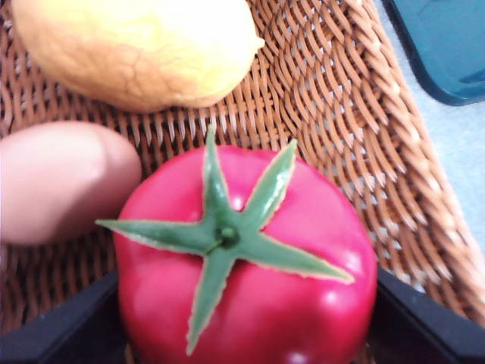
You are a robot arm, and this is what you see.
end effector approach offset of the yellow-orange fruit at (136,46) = 2.7 centimeters
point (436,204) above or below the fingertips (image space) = above
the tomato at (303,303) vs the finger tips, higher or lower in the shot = lower
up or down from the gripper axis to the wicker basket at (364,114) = up
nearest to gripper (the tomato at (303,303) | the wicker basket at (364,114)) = the tomato
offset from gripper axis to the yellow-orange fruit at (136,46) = 4.0 centimeters to the left, 7.3 centimeters up
